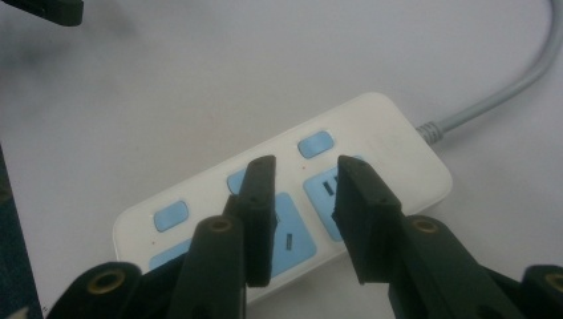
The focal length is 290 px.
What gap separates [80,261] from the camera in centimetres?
17.4

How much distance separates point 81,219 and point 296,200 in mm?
144

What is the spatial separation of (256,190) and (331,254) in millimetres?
68

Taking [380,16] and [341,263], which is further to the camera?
[380,16]

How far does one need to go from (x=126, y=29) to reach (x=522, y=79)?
30.3cm

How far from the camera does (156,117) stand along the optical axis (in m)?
0.21

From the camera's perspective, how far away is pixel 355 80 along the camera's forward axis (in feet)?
0.68

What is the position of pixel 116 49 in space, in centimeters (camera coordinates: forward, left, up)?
(24.7, 14.2, 9.4)

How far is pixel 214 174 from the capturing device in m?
0.15

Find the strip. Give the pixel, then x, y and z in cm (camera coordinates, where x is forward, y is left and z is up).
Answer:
(371, 142), at (15.2, -4.8, 0.9)

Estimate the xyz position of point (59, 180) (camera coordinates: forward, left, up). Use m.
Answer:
(0.200, 0.155, -0.015)

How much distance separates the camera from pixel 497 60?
199 mm

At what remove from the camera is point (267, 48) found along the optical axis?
228 millimetres

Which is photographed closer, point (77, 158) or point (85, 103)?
point (77, 158)

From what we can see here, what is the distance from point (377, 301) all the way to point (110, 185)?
0.588ft

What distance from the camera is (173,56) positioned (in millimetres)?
236

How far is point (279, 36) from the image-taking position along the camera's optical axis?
23.2 centimetres

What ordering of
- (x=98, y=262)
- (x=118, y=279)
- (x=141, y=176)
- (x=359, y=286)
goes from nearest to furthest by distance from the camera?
(x=118, y=279), (x=359, y=286), (x=98, y=262), (x=141, y=176)
